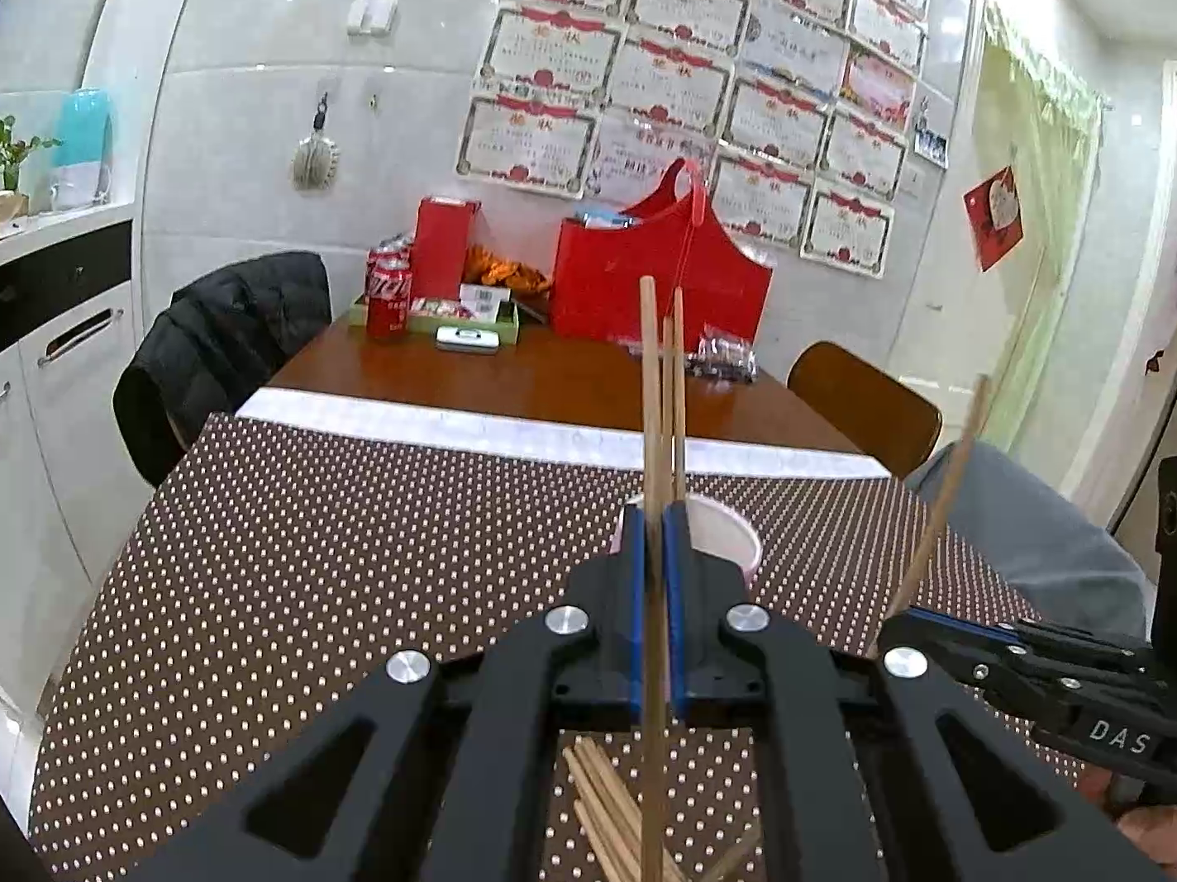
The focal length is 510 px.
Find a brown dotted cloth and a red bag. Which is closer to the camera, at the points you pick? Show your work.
Brown dotted cloth: pixel (293, 556), depth: about 28.0 cm
Red bag: pixel (683, 247), depth: about 89.7 cm
Comparison: 28.0 < 89.7
Answer: brown dotted cloth
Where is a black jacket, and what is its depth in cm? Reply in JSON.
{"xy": [223, 336], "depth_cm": 47.3}
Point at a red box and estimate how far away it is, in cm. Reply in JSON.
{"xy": [444, 225], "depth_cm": 83.0}
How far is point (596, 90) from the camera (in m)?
0.923
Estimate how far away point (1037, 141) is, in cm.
126.6
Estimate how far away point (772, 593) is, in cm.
38.9
